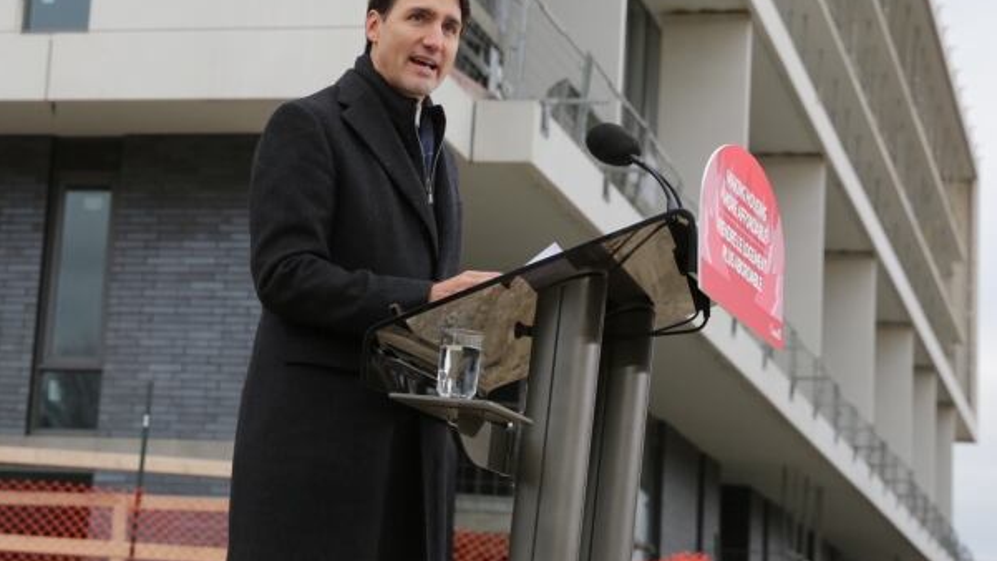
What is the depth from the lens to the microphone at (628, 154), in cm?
446.1
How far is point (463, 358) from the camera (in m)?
3.846
